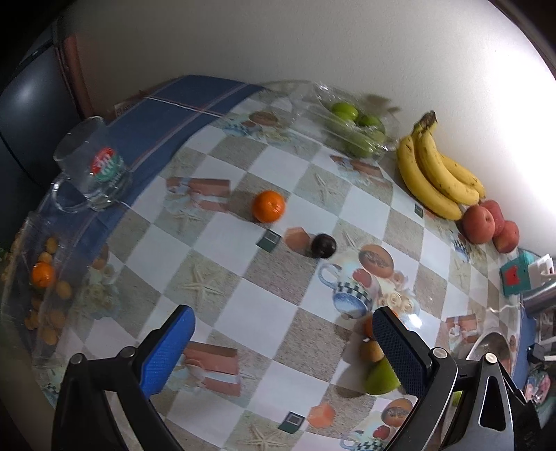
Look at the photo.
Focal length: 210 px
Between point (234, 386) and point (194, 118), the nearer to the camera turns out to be point (234, 386).
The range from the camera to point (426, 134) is 250mm.
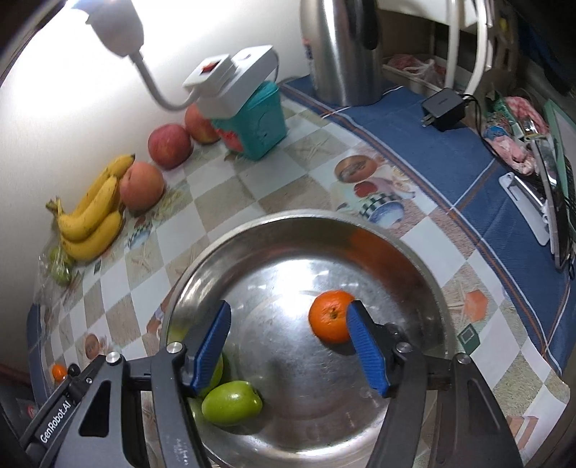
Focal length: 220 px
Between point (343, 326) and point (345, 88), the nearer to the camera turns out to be point (343, 326).
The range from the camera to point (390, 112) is 266mm.
